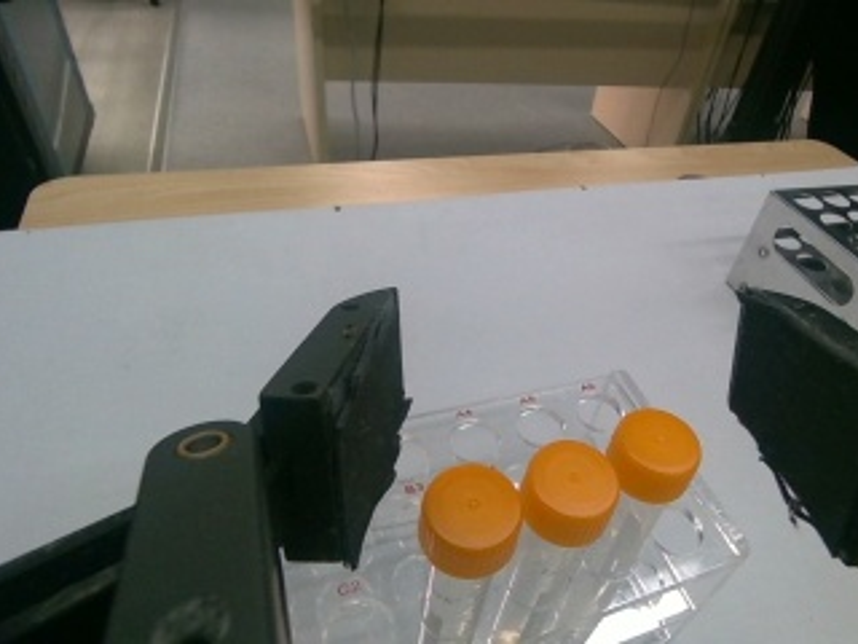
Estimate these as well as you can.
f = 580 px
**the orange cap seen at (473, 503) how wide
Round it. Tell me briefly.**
Around 2 cm across.

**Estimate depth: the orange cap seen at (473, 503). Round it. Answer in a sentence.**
It's about 12 cm away.

